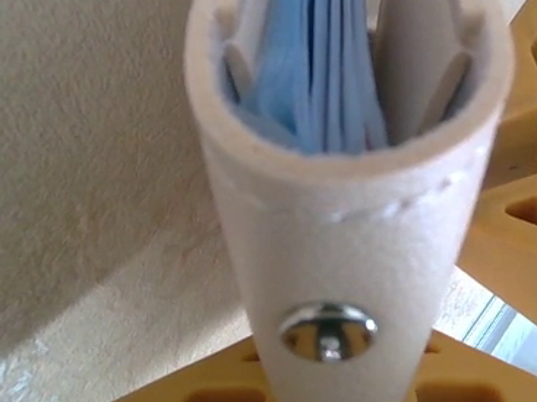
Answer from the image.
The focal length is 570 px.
[INFO] Up/down to aim the fingers at the card holder located at column 359, row 231 (camera frame): up
[INFO] measured depth of the card holder located at column 359, row 231: 4.2 cm
